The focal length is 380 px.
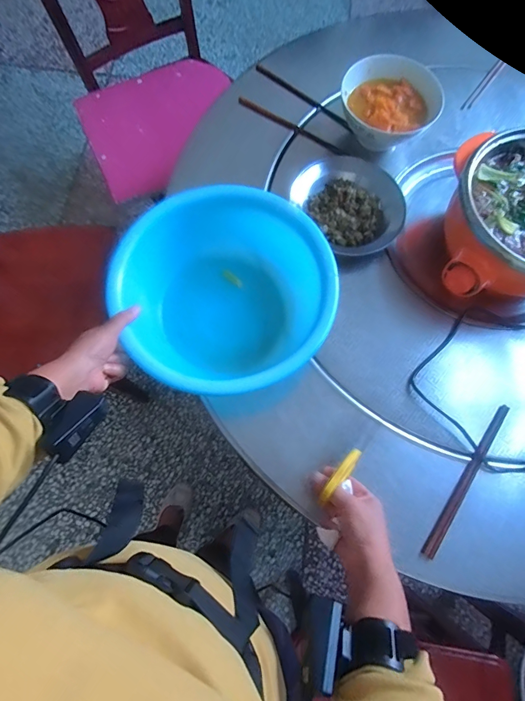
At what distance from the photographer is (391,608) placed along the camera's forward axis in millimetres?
355

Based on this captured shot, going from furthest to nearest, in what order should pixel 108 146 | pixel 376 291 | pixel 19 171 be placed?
pixel 19 171
pixel 108 146
pixel 376 291

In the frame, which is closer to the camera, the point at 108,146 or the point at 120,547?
the point at 120,547

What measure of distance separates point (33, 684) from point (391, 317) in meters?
0.59

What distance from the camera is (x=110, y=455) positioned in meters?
1.24

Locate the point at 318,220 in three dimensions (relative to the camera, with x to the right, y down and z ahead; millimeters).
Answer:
(96, -222, 648)

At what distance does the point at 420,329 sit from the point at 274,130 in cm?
45.7

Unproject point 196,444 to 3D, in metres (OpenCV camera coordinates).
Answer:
(-0.218, 0.310, 1.248)

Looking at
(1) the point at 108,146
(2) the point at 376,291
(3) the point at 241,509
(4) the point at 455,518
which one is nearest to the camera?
(4) the point at 455,518

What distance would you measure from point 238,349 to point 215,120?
0.45m

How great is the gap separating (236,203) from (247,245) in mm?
64

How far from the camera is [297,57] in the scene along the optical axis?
2.511 ft

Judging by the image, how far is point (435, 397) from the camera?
0.57 meters

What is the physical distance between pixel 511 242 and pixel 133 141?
0.96 m

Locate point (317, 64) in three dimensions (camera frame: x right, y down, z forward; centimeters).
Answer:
(11.1, -58.2, 77.1)

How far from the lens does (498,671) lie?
0.74m

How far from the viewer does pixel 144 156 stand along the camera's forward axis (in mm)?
1034

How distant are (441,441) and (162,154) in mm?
986

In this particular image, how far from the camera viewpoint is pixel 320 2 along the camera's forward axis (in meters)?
1.79

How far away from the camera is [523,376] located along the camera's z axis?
1341 millimetres

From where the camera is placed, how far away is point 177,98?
105.9 centimetres

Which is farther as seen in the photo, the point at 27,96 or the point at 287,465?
the point at 27,96

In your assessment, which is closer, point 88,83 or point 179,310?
point 179,310
